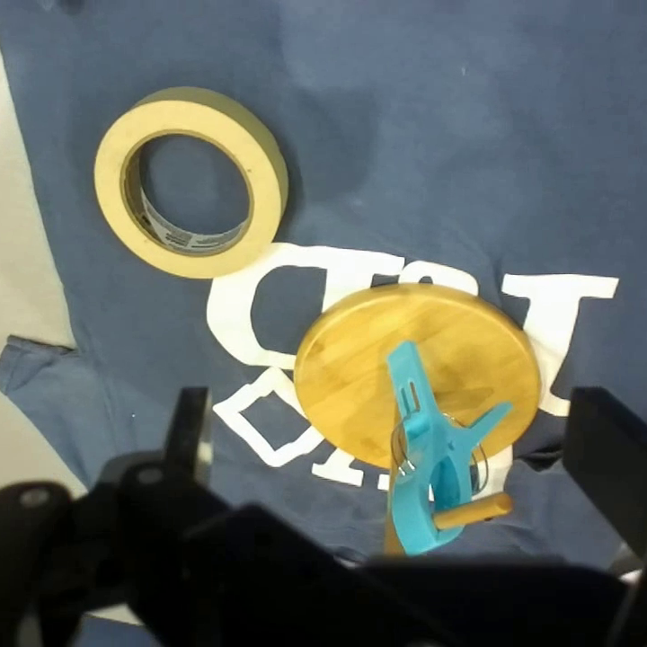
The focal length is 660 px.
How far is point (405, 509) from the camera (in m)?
0.335
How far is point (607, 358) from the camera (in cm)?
40.4
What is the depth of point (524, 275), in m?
0.385
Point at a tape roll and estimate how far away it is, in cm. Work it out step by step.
Position in the image: (180, 110)
Endpoints: (123, 114), (261, 252)
Size in pixels = sqrt((261 - 123)**2 + (252 - 114)**2) = 195 px
Physical size ~ 11.0 cm
Distance from the camera = focal length * physical size / size in pixels = 660 * 11.0 / 195 = 37.2 cm
